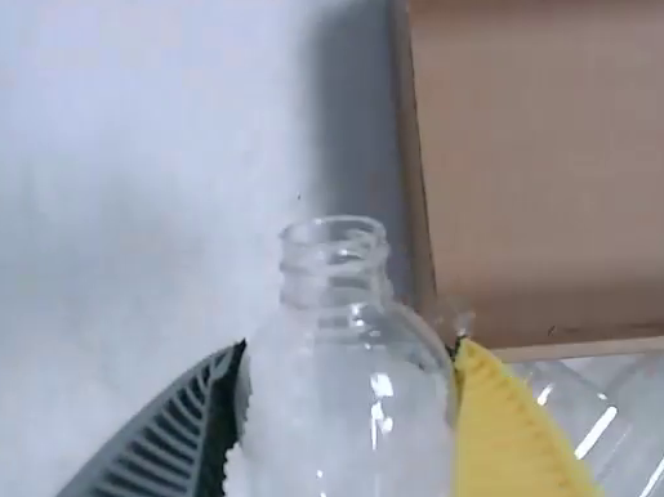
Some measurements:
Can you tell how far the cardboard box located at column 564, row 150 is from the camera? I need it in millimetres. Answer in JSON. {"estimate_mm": 223}
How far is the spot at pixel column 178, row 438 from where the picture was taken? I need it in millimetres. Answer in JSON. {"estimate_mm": 94}
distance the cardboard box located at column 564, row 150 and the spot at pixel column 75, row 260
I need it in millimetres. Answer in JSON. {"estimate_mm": 191}
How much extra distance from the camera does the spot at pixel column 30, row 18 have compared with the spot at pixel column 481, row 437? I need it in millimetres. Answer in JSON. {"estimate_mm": 134}
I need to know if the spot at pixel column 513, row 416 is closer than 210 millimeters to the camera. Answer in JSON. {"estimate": true}
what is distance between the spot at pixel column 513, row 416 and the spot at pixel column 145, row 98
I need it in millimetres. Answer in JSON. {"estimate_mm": 186}
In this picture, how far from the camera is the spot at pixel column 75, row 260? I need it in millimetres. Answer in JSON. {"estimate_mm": 223}
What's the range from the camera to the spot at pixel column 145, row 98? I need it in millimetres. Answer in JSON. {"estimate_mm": 227}
